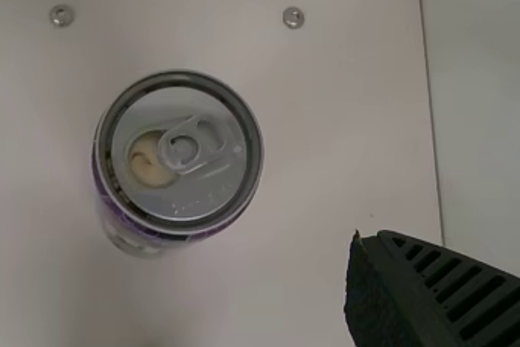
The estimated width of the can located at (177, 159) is 2.2 inches.
